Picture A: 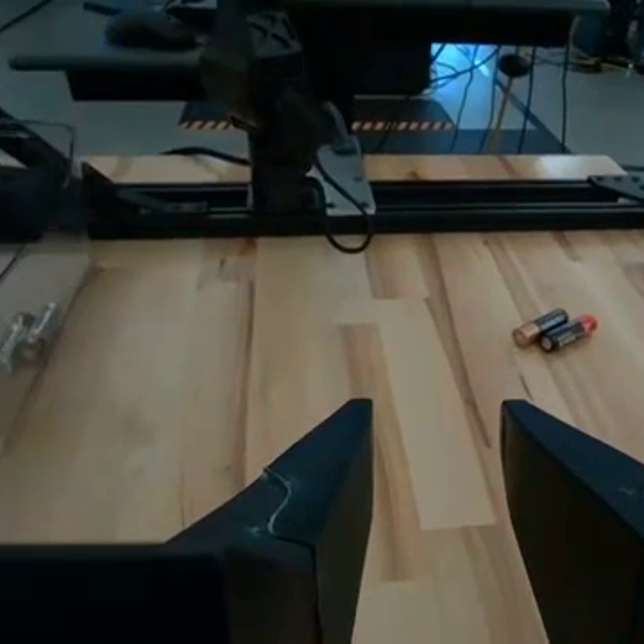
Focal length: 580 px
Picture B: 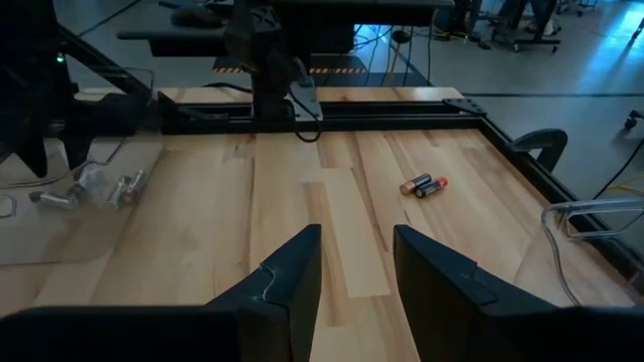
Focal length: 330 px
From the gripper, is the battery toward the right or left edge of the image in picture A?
right
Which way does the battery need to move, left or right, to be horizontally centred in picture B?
left
